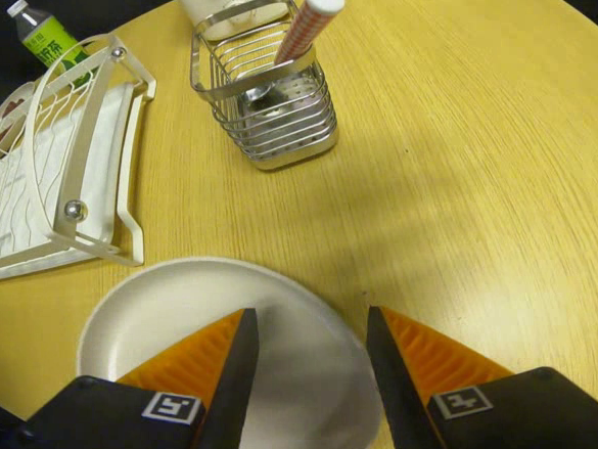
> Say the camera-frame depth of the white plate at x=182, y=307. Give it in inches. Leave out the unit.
8.5
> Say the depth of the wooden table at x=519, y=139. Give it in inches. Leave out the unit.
7.6
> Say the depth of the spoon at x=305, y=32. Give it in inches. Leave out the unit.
4.5
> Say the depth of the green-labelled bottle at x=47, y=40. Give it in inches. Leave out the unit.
10.9
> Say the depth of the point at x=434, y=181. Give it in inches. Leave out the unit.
8.1
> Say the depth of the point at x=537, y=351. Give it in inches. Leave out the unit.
5.9
